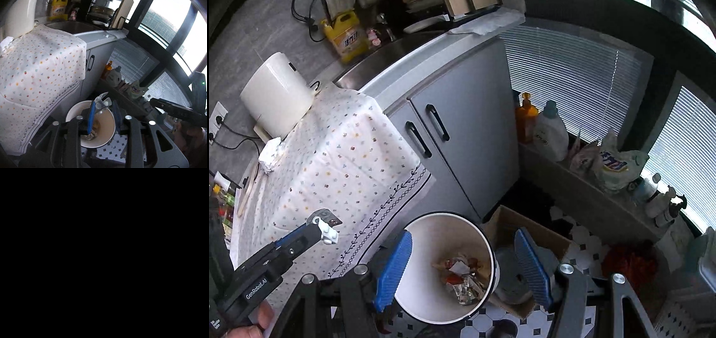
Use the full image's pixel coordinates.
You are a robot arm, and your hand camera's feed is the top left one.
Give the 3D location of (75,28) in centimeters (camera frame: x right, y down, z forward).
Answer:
(-23.5, -45.5, 51.2)

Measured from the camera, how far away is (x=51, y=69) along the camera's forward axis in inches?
7.59

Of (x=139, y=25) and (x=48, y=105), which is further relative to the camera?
(x=139, y=25)

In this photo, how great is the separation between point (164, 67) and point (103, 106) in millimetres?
767

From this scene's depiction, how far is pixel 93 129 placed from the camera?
48.4 centimetres

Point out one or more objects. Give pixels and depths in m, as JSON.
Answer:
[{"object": "silver blister pack", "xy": [98, 105], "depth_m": 0.133}, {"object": "white trash bin", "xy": [72, 111], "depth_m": 0.351}]

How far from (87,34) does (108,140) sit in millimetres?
523

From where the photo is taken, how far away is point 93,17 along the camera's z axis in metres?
0.46

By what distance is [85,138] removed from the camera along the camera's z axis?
0.42m

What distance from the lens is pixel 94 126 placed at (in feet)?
1.64

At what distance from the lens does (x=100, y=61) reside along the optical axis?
1.901 ft

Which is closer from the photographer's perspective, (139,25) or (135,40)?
(139,25)

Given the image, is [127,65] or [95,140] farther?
[127,65]

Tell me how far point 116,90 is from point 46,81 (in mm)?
798

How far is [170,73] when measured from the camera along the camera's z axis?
58.2cm

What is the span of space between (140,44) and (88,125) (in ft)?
2.49

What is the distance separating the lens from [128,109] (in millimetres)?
983

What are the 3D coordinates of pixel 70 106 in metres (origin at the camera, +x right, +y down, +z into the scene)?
(-0.304, 0.224, 0.679)
